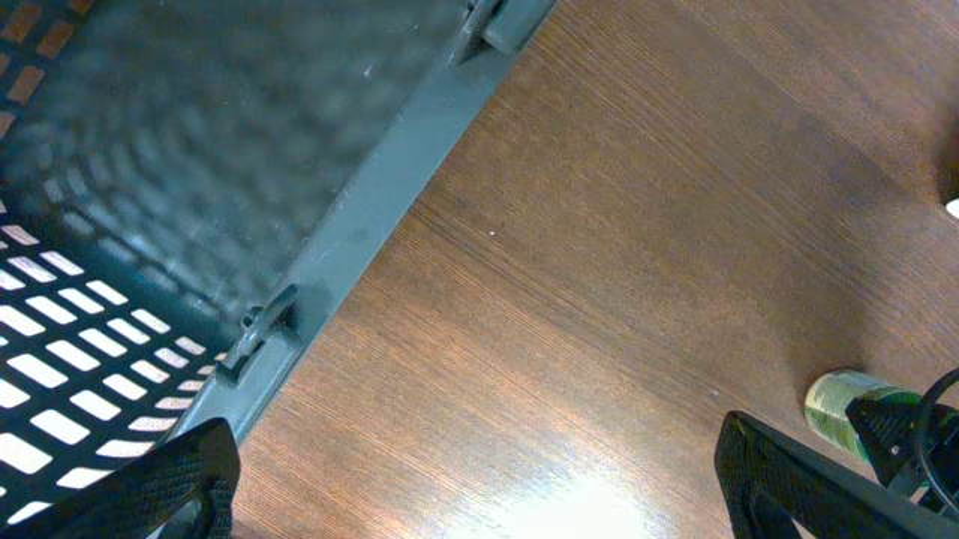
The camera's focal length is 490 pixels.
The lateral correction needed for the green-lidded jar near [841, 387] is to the right.
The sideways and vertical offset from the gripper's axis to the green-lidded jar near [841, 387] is 12.1 inches to the right and 7.8 inches down.
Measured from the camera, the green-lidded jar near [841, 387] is 16.2 inches away.
